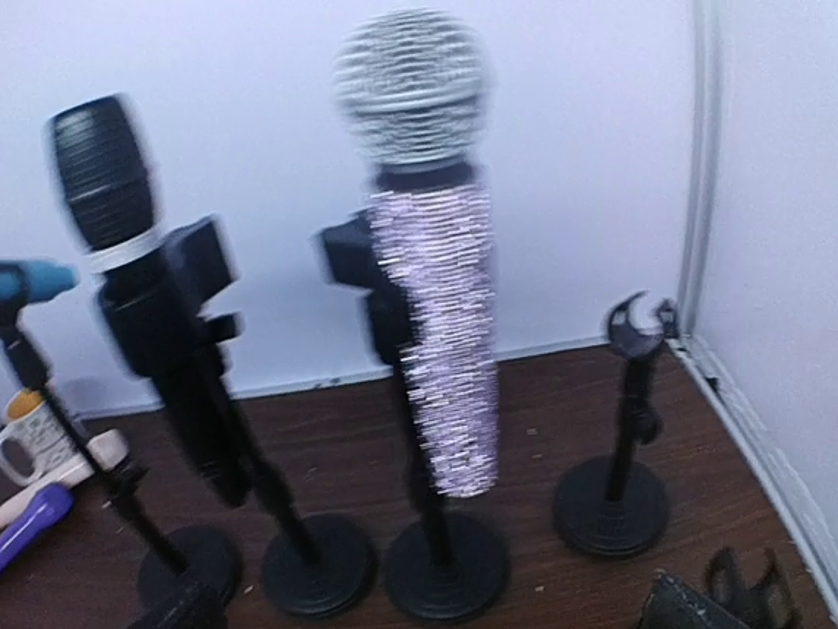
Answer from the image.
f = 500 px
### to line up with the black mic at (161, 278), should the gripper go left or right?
left

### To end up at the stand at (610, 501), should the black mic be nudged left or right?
right

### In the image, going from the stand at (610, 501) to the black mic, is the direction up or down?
up

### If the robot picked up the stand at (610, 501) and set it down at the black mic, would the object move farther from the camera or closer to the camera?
closer

